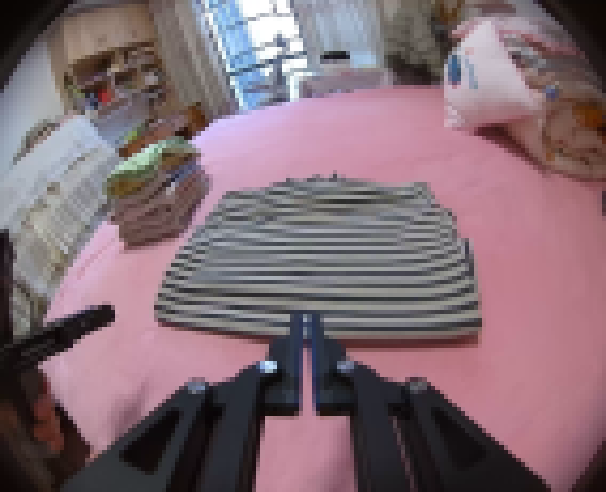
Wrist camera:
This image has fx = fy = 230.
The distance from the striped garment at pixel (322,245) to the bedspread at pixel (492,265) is 254 millimeters.
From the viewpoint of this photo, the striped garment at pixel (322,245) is 335 millimeters away.
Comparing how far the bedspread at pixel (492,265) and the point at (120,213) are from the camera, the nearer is the bedspread at pixel (492,265).
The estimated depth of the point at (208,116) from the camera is 2015 millimeters.
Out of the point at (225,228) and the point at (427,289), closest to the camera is the point at (427,289).
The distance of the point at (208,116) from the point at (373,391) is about 2738 millimeters.
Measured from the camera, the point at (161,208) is 439 millimeters away.
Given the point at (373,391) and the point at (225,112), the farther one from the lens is the point at (225,112).
